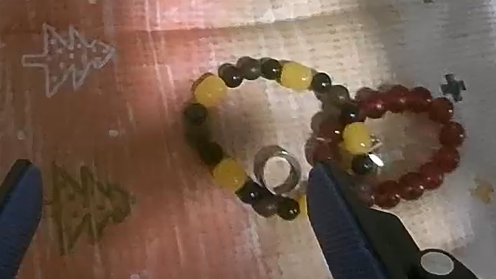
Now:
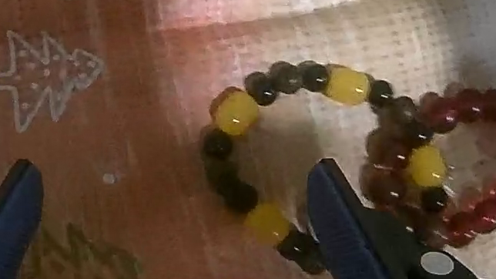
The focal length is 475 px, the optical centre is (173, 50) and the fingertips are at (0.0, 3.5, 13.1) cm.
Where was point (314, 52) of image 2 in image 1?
[271, 50]
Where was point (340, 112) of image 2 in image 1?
[290, 97]
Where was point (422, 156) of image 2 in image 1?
[352, 130]
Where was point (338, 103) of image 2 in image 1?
[289, 90]
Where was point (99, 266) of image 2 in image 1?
[102, 198]
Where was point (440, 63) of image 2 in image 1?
[375, 65]
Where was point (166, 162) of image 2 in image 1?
[157, 124]
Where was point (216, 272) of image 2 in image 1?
[190, 209]
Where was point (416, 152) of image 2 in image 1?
[348, 127]
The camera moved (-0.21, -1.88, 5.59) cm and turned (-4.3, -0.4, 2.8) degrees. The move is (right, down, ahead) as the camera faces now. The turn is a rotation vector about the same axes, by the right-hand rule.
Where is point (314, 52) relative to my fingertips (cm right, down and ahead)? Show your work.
In image 1: (271, 50)
Lens distortion: small
Without the rotation = (271, 50) rotated by (4.3, 0.4, -2.8) degrees = (274, 9)
Disparity in y = 9 - 52 = -43 px
Pixels from centre = 9 - 50 = -41 px
Depth = (focal length * move down - pixels from centre * move ahead) / disparity = (475 * (-1.88) - (-41) * 5.59) / (-43) = (-893 - (-229.19)) / (-43) = -663.81 / (-43) = 15.4 cm
Right of the camera = (x - centre x) * depth / focal length = (314 - 173) * 15.4 / 475 = 4.6 cm
Down from the camera = (y - centre y) * depth / focal length = (52 - 50) * 15.4 / 475 = 0.1 cm
From the fingertips = (right, down, depth) - fingertips = (4.6, 0.1, 15.4) - (0.0, 3.5, 13.1) = (4.6, -3.4, 2.3) cm
Would the fingertips close on that exact spot? no
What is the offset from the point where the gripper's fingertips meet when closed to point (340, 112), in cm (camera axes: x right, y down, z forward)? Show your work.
In image 1: (290, 97)
Lens distortion: small
Without the rotation = (290, 97) rotated by (4.3, 0.4, -2.8) degrees = (294, 55)
Disparity in y = 55 - 112 = -57 px
Pixels from centre = 55 - 50 = 5 px
Depth = (focal length * move down - pixels from centre * move ahead) / disparity = (475 * (-1.88) - 5 * 5.59) / (-57) = (-893 - 27.95) / (-57) = -920.95 / (-57) = 16.2 cm
Right of the camera ≈ 6.0 cm
Down from the camera ≈ 2.2 cm
From the fingertips = (right, down, depth) - fingertips = (6.0, 2.2, 16.2) - (0.0, 3.5, 13.1) = (6.0, -1.3, 3.1) cm
Would the fingertips close on that exact spot? no
